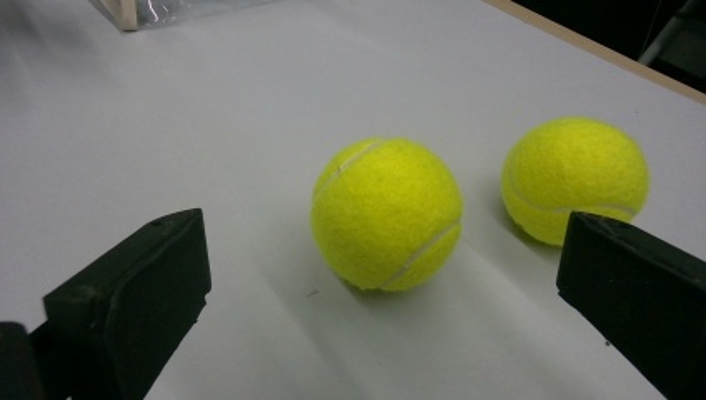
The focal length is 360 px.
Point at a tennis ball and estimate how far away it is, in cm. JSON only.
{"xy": [388, 202], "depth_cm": 13.0}
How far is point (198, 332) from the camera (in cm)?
15.3
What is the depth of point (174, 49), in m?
0.287
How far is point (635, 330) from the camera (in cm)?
7.0
